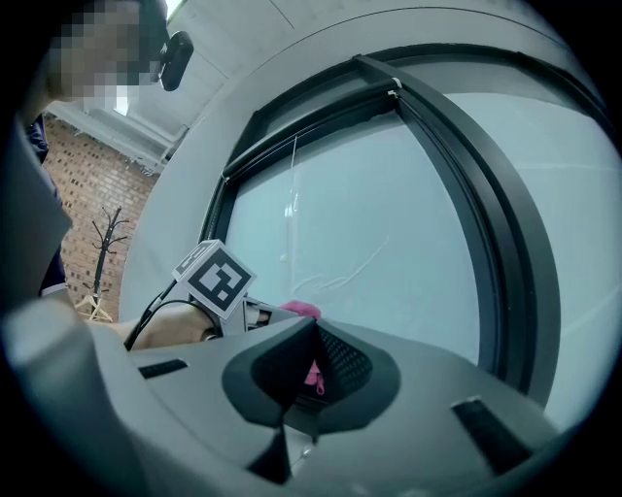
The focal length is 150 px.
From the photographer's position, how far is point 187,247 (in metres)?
0.50

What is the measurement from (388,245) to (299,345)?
0.25 m

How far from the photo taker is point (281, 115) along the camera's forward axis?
94.6cm

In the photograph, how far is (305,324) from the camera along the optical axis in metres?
0.09

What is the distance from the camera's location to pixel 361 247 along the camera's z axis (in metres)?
0.30

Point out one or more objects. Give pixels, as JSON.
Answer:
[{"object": "cloth", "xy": [299, 310]}]

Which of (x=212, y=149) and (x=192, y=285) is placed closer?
(x=192, y=285)

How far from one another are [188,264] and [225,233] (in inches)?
20.37

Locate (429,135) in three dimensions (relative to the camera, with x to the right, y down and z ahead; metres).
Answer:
(0.290, -0.276, 0.251)

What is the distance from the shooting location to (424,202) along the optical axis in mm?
254

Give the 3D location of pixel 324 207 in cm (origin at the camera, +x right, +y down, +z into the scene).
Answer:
(3.2, -10.3, 37.5)

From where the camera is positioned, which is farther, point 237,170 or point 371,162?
point 237,170

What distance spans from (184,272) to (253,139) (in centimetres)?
109.3

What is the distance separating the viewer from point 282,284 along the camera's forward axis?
369 millimetres

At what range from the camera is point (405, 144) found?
30.6 centimetres

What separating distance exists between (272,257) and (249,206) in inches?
11.17

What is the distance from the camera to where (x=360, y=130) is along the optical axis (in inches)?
15.52

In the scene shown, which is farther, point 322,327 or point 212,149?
point 212,149
